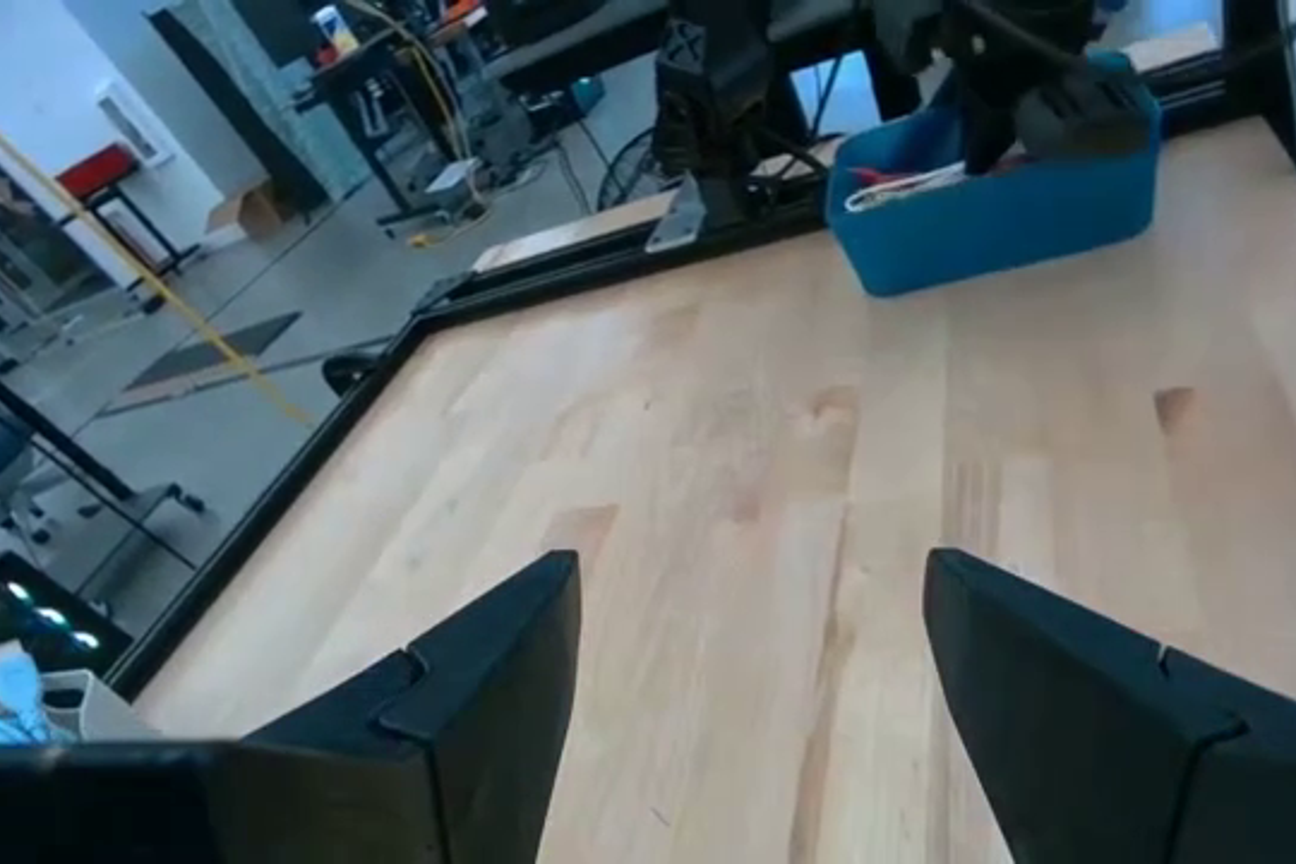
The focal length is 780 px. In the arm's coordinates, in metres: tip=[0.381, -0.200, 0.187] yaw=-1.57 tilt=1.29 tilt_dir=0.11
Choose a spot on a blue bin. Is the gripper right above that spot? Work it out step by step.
Blue bin: at (1045, 212)
Going straight down, the gripper lands: below the image
Offset right in the image ≈ 0.159 m
Offset up in the image ≈ 0.358 m
Image right, in the arm's axes = (cos(yaw), sin(yaw)) = (cos(-1.57), sin(-1.57)) = (0.001, -1.000)
Image up, in the arm's axes = (-sin(yaw), cos(yaw)) = (1.000, 0.001)
Move = offset right * image right + offset up * image up = 0.159 * (0.001, -1.000) + 0.358 * (1.000, 0.001) = (0.358, -0.159) m
Goal = tip + move = (0.381, -0.200) + (0.358, -0.159) = (0.739, -0.359) m
Length of the move = sqrt(0.358^2 + (-0.159)^2) = 0.392 m
Lined up (within 0.02 m)? 0.392 >= 0.02, so no
